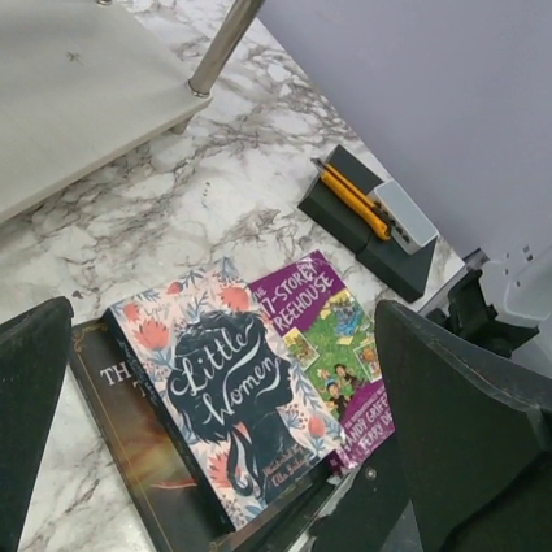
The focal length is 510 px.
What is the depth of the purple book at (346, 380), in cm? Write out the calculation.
Physical size ~ 20.2 cm
Edge pixels: (292, 263), (377, 445)
Size in the image = sqrt((377 - 292)**2 + (445 - 263)**2) = 201 px
Depth = focal length * physical size / size in the image = 510 * 20.2 / 201 = 51.3 cm
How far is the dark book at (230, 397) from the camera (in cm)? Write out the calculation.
Physical size ~ 19.6 cm
Edge pixels: (157, 288), (290, 487)
Size in the image = sqrt((290 - 157)**2 + (487 - 288)**2) = 239 px
Depth = focal length * physical size / size in the image = 510 * 19.6 / 239 = 41.8 cm
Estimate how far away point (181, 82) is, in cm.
58.0
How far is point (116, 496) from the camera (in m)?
0.368
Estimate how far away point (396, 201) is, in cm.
71.6
